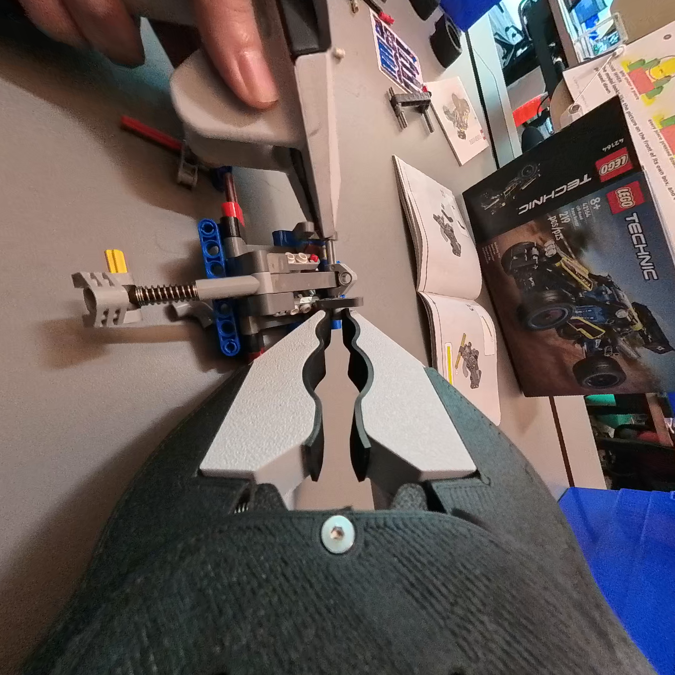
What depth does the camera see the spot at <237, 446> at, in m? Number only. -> 0.069
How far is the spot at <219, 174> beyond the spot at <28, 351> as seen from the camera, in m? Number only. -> 0.049
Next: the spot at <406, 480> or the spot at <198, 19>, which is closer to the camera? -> spot at <406, 480>
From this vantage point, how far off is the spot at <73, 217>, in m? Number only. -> 0.112
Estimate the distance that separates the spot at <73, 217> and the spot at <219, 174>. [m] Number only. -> 0.066
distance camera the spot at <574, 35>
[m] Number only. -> 1.546
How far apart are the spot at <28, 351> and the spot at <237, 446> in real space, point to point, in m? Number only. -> 0.089
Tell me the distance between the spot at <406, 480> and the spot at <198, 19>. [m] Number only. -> 0.155
